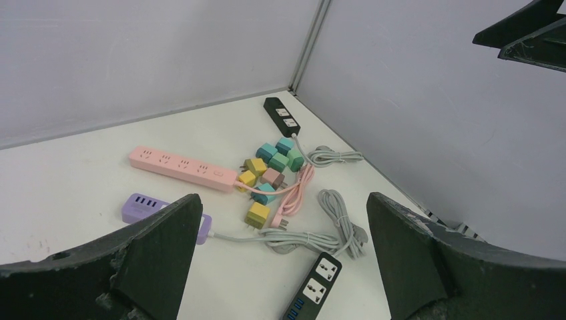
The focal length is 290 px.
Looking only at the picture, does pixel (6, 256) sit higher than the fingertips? no
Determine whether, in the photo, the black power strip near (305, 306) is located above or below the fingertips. below
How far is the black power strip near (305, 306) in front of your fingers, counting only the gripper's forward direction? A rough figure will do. 4 centimeters
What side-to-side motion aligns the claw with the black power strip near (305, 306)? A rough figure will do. 3 centimeters right
